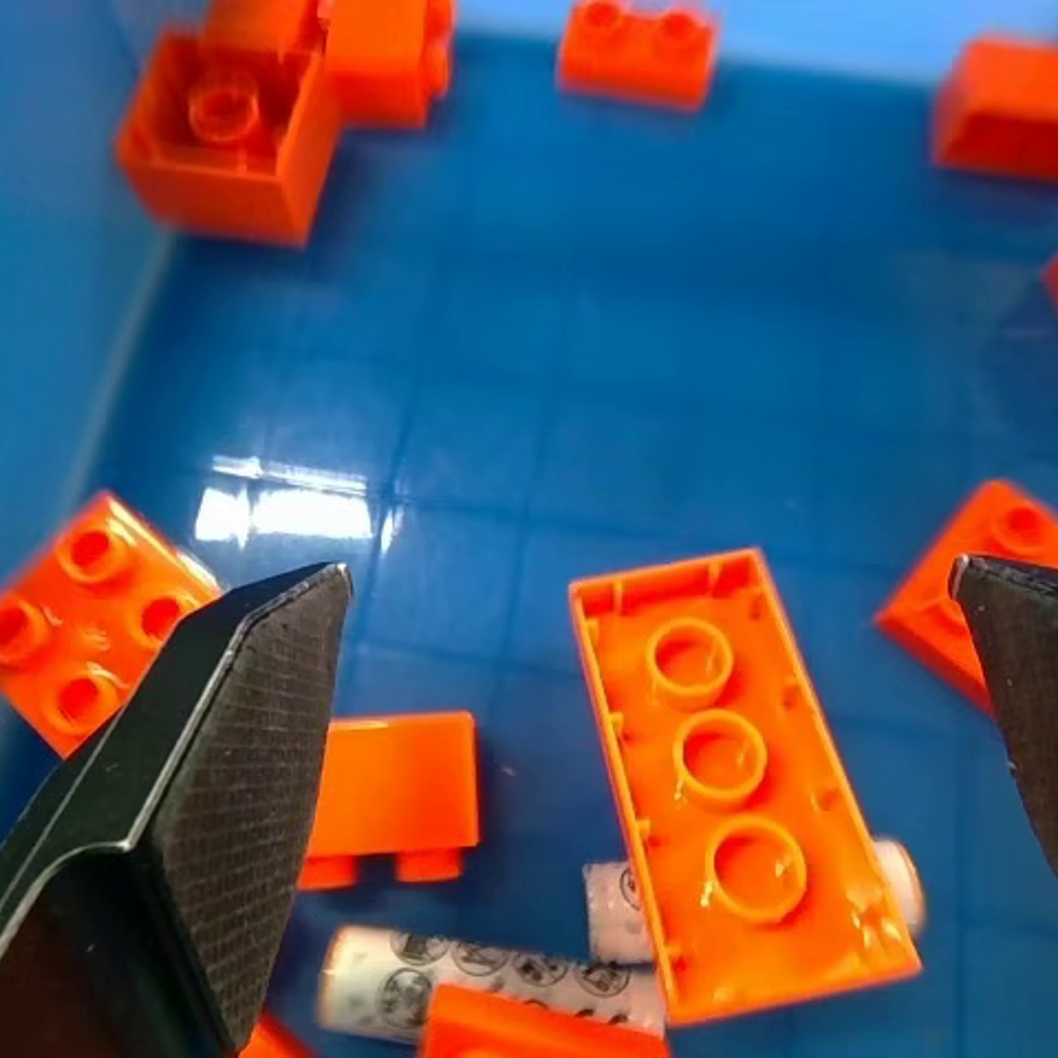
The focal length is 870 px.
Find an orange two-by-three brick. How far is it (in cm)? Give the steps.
Position in the image: (400, 794)
Edge pixels: (381, 719), (389, 851)
Apparent size = √((389 - 381)² + (851 - 719)²) = 132 px
True size ≈ 2.0 cm
Depth = focal length × true size / apparent size = 870 × 2.0 / 132 = 13.2 cm
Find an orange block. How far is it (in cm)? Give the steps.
Position in the image: (772, 909)
Edge pixels: (689, 562), (796, 998)
Apparent size = √((796 - 689)² + (998 - 562)²) = 449 px
True size ≈ 6.1 cm
Depth = focal length × true size / apparent size = 870 × 6.1 / 449 = 11.8 cm
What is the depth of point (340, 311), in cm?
18.4
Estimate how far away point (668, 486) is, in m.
0.171
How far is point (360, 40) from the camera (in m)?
0.190
